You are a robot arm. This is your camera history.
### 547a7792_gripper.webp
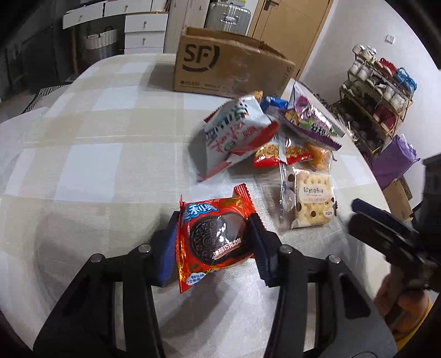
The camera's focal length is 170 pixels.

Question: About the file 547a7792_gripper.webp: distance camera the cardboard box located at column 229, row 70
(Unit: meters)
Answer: I'd say 0.245 m.

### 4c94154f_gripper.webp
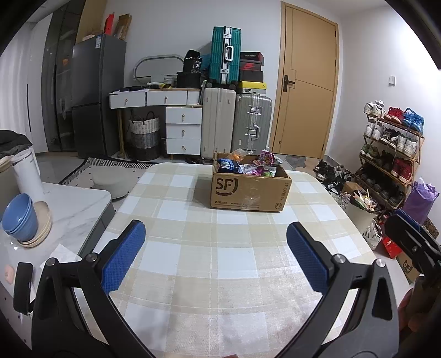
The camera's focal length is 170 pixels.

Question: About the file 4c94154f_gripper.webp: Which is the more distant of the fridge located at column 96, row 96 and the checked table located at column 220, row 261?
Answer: Looks like the fridge.

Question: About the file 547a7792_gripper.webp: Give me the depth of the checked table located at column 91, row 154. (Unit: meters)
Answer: It's roughly 0.161 m from the lens.

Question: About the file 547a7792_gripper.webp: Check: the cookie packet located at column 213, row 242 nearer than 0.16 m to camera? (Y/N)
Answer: Y

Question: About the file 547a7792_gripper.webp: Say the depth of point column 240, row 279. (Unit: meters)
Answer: Somewhere near 0.124 m.

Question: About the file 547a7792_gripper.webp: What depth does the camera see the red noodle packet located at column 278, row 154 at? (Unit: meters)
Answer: 0.175 m, roughly.

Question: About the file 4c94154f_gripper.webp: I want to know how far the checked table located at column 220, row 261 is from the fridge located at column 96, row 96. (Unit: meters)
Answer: Estimated: 2.147 m.

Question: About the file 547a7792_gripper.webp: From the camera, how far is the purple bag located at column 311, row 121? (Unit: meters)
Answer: I'd estimate 0.165 m.

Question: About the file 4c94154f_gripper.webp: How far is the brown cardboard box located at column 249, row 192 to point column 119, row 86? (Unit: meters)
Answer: My estimate is 2.325 m.

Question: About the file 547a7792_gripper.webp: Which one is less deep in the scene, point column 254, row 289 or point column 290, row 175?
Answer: The nearer one is point column 254, row 289.

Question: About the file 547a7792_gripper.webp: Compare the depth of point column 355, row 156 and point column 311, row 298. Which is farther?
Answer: Point column 355, row 156 is further.

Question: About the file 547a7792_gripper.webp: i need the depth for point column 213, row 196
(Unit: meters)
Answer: The camera is 0.168 m from point column 213, row 196.

